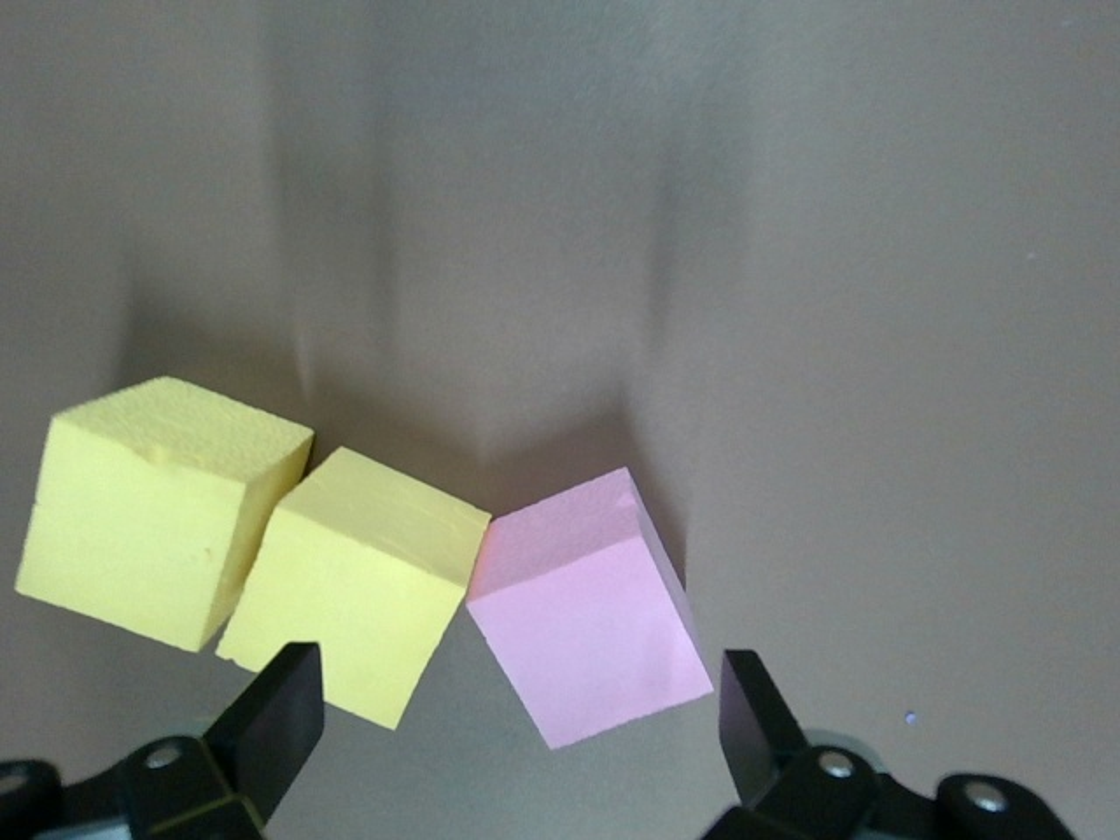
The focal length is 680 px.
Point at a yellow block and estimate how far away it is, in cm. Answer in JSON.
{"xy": [363, 567], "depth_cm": 20.8}
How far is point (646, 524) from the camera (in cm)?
23.6
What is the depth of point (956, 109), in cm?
22.6
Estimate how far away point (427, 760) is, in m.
0.301
